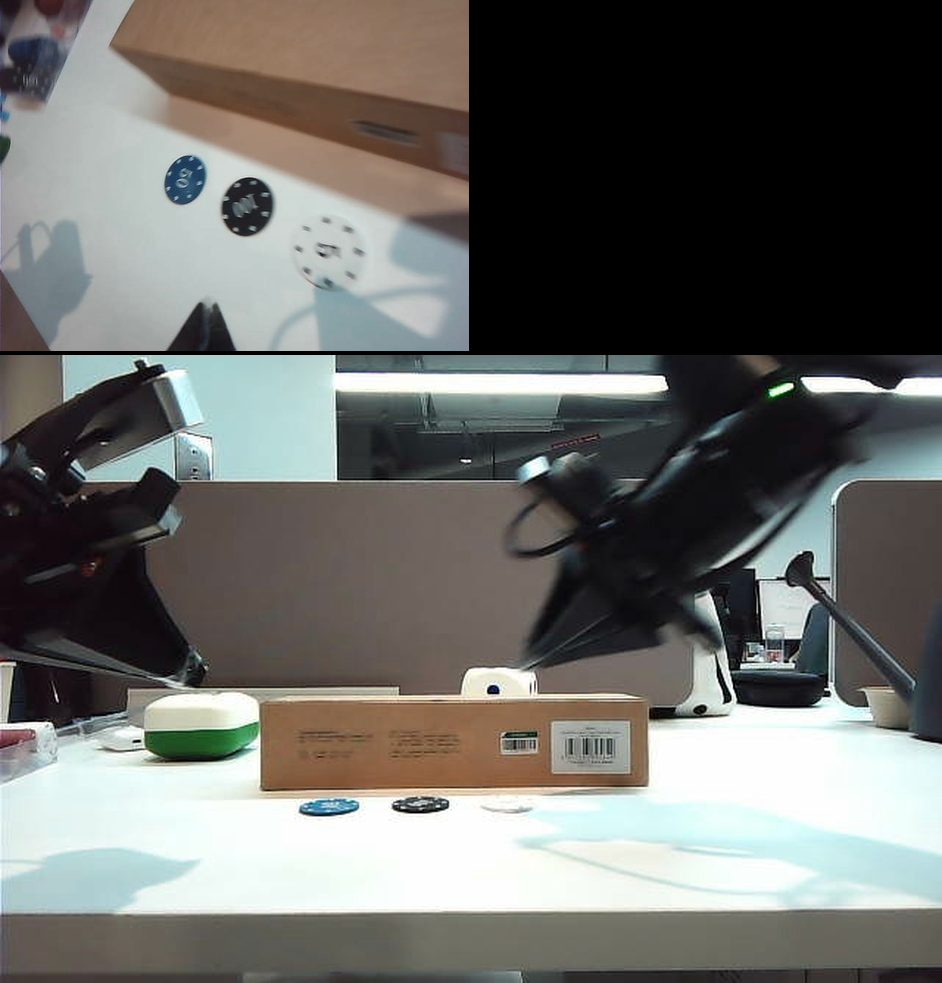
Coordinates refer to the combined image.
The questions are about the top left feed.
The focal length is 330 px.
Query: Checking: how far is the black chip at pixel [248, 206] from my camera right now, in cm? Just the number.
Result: 21.7
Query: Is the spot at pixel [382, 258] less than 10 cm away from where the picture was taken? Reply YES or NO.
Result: NO
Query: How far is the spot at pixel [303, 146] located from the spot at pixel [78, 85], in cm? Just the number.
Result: 29.6
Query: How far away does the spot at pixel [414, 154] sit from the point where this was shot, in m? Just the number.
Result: 0.162
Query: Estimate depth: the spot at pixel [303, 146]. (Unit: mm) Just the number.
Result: 212
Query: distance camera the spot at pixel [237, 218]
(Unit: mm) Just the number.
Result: 218
